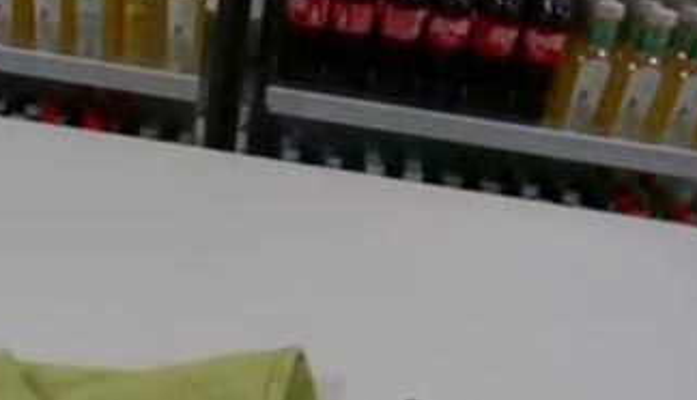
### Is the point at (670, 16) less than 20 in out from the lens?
No.

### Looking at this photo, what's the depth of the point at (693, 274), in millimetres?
587 mm.

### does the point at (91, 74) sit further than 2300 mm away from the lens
No.

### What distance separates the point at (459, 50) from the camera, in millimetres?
1120 mm.

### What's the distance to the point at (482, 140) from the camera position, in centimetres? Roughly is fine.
115 cm.

